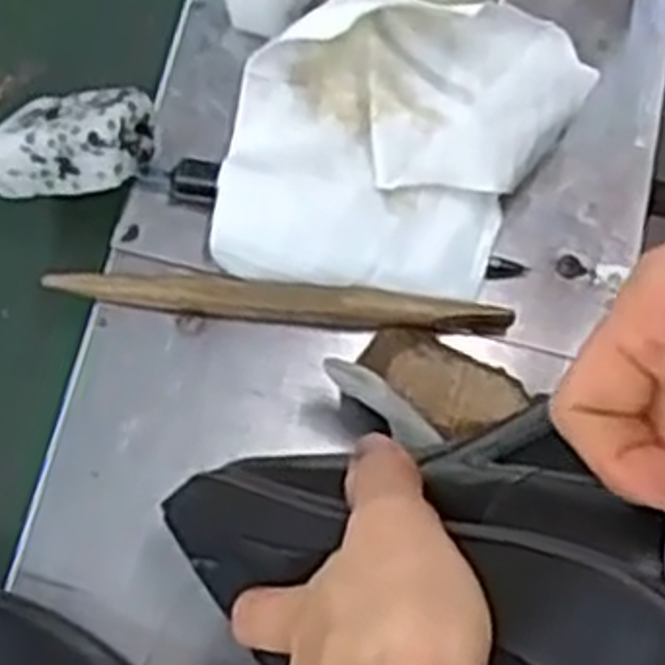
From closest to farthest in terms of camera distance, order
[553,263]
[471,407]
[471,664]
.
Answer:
1. [471,664]
2. [471,407]
3. [553,263]

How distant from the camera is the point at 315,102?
56.5 centimetres

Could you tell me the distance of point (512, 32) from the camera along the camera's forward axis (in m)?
0.545

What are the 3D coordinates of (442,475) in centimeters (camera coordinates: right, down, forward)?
(3.1, 4.1, 36.6)

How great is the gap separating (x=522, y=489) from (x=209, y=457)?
0.733 ft

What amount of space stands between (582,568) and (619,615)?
0.049ft

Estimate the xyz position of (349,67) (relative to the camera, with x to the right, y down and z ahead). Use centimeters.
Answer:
(0.7, -11.8, 55.9)

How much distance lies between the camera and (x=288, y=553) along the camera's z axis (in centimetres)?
36.7

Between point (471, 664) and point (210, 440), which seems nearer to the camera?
point (471, 664)

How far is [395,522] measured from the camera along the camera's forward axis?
0.304 m

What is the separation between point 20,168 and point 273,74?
11.7 cm

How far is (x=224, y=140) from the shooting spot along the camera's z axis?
0.576 metres

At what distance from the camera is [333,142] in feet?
1.823

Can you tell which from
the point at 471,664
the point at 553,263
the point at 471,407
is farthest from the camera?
the point at 553,263

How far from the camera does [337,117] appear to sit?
0.566 meters

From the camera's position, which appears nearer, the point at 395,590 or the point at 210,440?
the point at 395,590

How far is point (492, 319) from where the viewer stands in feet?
1.773

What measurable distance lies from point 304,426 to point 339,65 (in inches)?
6.31

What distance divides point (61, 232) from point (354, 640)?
34.5 centimetres

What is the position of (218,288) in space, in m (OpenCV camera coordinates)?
(-0.049, -0.019, 0.541)

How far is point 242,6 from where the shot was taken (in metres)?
0.564

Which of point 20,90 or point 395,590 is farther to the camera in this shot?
point 20,90

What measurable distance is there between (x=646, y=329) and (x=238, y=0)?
325 millimetres
